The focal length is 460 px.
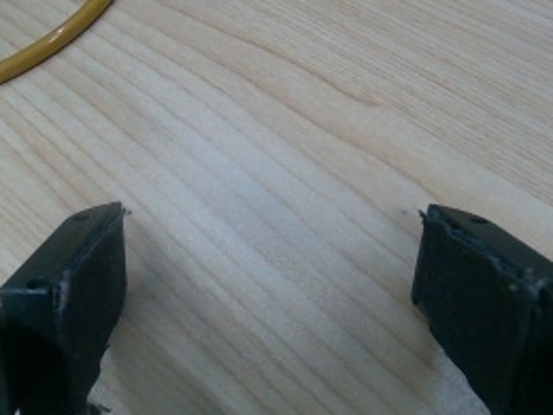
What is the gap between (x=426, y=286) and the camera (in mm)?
100

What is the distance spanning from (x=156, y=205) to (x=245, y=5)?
0.316 ft

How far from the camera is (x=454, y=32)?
187 mm

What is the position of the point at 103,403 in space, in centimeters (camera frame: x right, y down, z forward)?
(-4.4, 4.9, 11.1)

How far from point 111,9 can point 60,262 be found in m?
0.146

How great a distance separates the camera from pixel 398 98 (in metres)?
0.168

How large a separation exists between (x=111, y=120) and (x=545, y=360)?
13.7 cm

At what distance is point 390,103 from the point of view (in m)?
0.167

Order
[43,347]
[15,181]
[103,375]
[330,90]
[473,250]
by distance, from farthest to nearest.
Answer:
[330,90], [15,181], [103,375], [473,250], [43,347]

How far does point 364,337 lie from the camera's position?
0.413 feet

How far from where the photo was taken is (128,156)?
147 mm

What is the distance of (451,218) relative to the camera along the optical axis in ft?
0.311

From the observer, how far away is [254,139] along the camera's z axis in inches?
6.08

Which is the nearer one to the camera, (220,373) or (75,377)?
(75,377)

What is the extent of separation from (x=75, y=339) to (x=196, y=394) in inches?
2.20

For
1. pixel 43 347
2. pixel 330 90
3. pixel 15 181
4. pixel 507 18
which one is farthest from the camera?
pixel 507 18

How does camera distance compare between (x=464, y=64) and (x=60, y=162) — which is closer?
(x=60, y=162)

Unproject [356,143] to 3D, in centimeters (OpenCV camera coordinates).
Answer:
(2.6, -2.1, 15.7)

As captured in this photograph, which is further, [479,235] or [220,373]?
[220,373]

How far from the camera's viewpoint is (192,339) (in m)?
0.121

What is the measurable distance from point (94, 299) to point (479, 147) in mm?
134

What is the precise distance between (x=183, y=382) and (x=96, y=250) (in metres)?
0.053

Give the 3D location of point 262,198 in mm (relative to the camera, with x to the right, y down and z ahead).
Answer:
(-5, -3, 144)
